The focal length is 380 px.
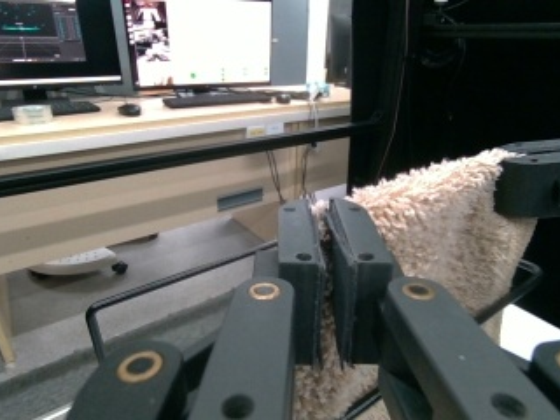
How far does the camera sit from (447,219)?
15.3 centimetres

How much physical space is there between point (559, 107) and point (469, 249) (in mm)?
1212

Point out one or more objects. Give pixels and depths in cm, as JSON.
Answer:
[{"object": "wooden desk", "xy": [126, 123], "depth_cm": 120.1}]

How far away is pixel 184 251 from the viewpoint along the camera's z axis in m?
1.895

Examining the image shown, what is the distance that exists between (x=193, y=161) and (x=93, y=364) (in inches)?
30.72

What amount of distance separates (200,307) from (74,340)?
45.3cm

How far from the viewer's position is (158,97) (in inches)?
64.26

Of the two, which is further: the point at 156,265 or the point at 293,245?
the point at 156,265

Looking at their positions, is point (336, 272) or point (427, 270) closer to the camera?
point (336, 272)

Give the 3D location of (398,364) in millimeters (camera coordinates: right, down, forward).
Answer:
(22, 29, 70)

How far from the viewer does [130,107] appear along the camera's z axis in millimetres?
1311

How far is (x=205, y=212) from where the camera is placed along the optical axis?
149.0 cm

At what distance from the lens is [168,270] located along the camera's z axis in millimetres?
1734

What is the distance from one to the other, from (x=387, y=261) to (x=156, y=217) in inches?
54.55

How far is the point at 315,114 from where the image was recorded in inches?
62.33

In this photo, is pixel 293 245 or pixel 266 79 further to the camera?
pixel 266 79

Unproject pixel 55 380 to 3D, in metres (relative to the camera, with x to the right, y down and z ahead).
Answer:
(-0.706, 0.536, 1.183)

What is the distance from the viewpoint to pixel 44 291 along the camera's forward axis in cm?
158.3
